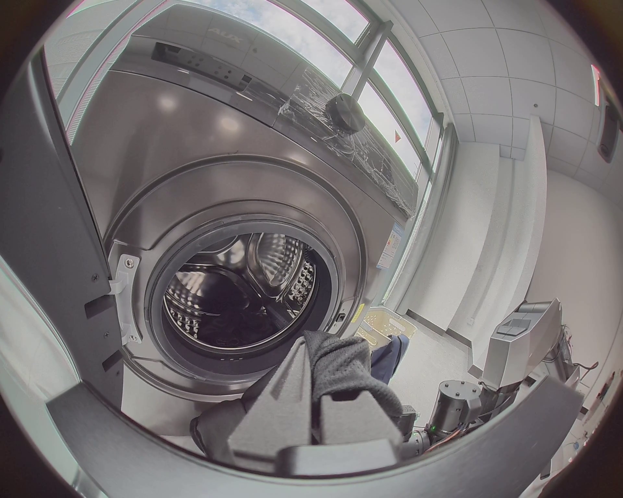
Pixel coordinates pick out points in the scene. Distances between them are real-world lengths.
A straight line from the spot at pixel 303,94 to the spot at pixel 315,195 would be 13 centimeters long.
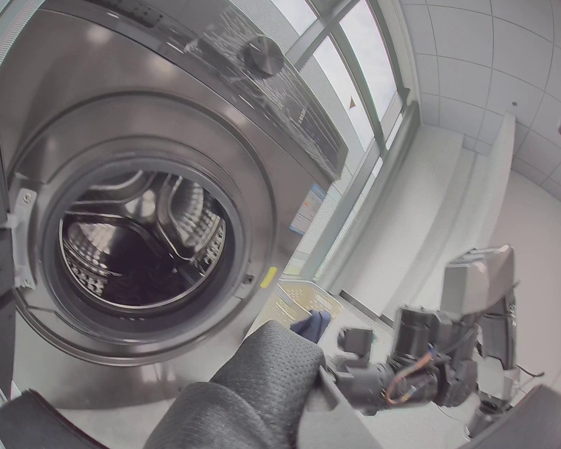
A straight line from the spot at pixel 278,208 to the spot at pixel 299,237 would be 11 centimeters long.
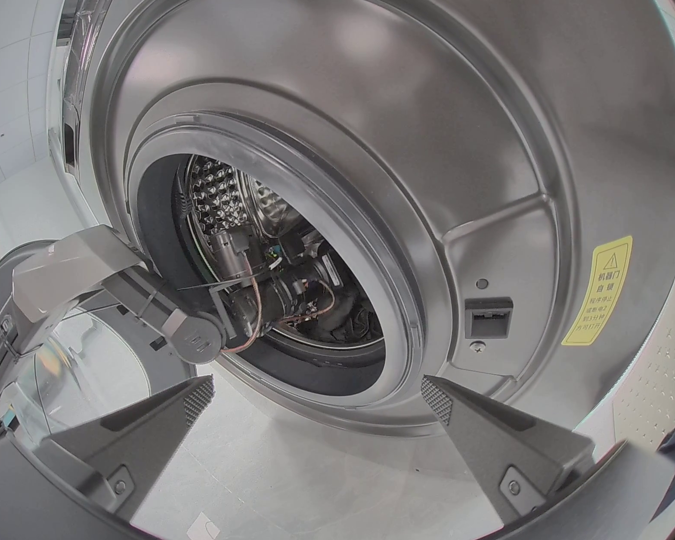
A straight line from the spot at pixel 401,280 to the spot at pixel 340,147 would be 6 centimeters long.
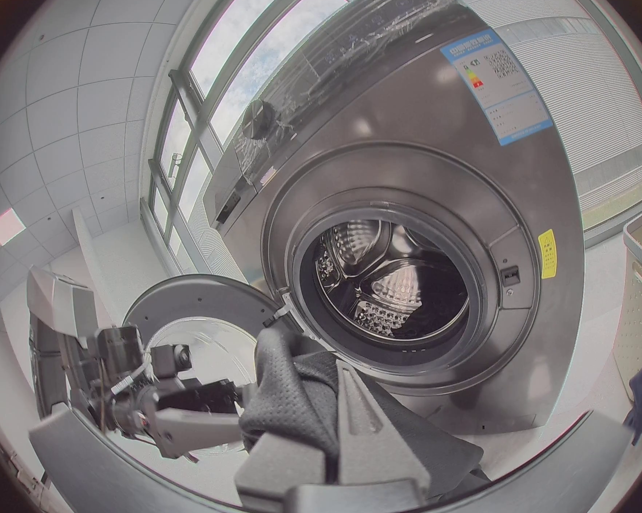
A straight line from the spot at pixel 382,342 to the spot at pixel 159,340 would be 47 centimeters long.
